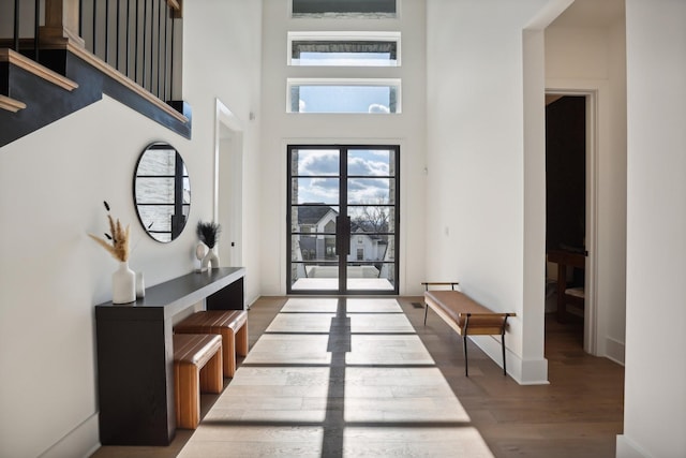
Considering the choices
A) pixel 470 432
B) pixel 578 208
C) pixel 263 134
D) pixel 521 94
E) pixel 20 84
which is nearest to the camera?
pixel 20 84

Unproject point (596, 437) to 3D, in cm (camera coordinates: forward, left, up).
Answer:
(204, -143, -118)

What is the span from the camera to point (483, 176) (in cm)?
344

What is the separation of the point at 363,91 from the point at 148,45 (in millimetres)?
3791

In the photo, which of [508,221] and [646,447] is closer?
[646,447]

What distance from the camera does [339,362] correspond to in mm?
3109

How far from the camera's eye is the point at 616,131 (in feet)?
10.6

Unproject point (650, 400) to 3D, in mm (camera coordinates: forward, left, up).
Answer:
(1624, -1386, -774)

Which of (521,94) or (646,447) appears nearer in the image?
(646,447)

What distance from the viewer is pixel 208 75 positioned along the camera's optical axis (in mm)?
3551

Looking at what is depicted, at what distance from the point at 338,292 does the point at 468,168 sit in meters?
3.08

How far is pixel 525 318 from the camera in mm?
2713

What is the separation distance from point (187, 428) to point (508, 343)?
243 cm

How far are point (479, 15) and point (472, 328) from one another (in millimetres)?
2945

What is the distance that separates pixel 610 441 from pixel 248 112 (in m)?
4.99

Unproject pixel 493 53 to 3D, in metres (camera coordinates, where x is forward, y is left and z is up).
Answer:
(3.19, -1.34, 1.56)

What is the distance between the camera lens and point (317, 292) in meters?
5.99

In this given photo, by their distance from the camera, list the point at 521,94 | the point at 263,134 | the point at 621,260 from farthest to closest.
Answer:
the point at 263,134
the point at 621,260
the point at 521,94

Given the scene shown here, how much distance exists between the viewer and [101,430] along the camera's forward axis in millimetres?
1937

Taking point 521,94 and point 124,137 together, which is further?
point 521,94

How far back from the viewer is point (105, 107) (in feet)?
6.66

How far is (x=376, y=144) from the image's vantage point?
593 cm

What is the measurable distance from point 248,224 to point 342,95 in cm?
268
